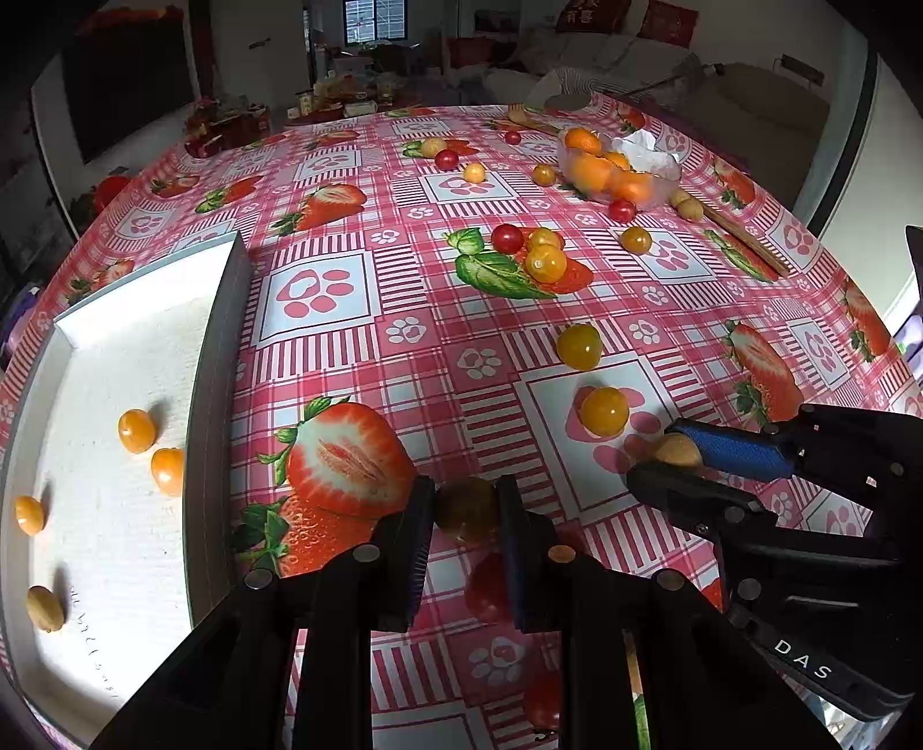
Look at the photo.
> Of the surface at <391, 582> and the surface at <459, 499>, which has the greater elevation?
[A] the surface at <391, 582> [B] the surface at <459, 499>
A
